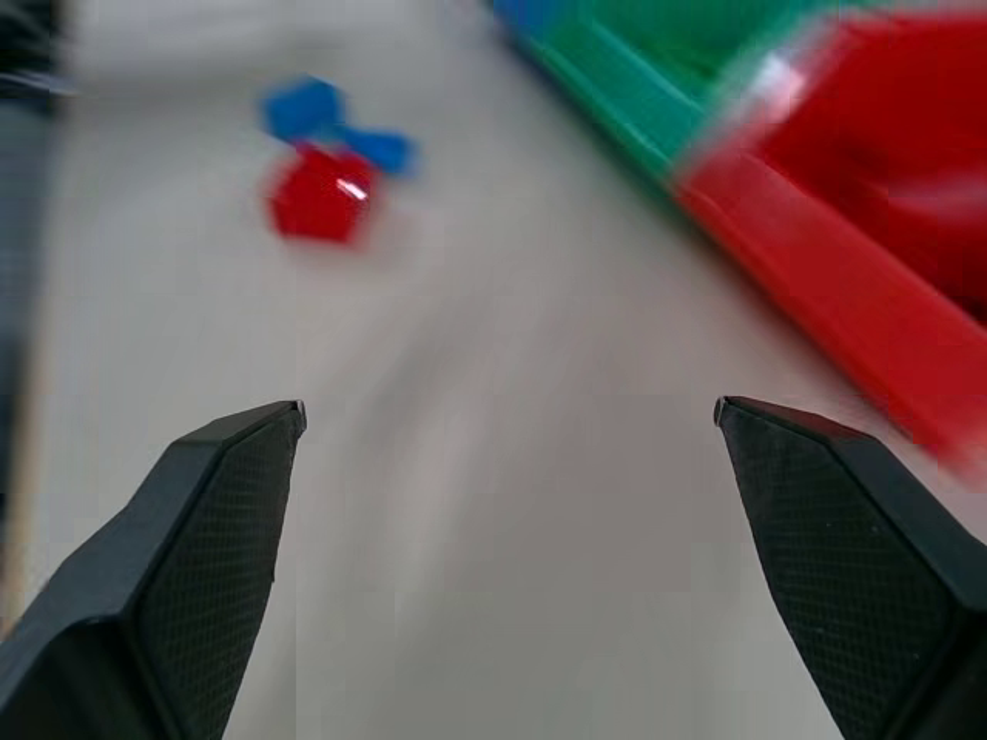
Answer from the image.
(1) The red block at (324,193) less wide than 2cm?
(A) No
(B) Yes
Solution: A
